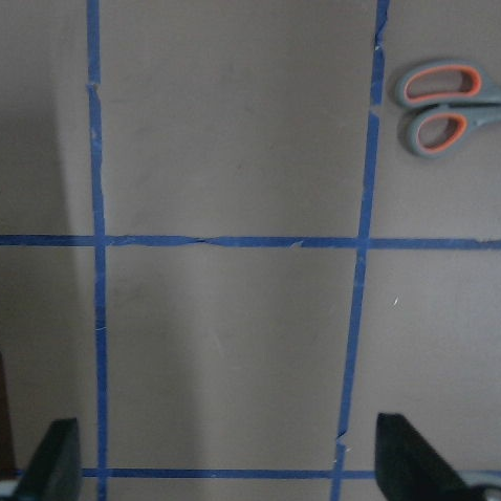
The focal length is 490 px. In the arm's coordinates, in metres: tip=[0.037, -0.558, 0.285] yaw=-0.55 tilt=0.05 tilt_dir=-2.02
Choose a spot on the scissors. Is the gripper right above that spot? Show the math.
Scissors: at (459, 110)
Spot straight below the gripper: (199, 265)
Error right in the image ≈ 0.219 m
Error up in the image ≈ 0.131 m
Image right, in the arm's axes = (cos(yaw), sin(yaw)) = (cos(-0.55), sin(-0.55)) = (0.853, -0.523)
Image up, in the arm's axes = (-sin(yaw), cos(yaw)) = (0.523, 0.853)
Move = error right × image right + error up × image up = 0.219 × (0.853, -0.523) + 0.131 × (0.523, 0.853) = (0.255, -0.003) m
New position = tip + move = (0.037, -0.558) + (0.255, -0.003) = (0.292, -0.561) m
Distance to move = √(0.255² + (-0.003)²) = 0.255 m
Lined up (within 0.02 m)? 0.255 ≥ 0.02, so no
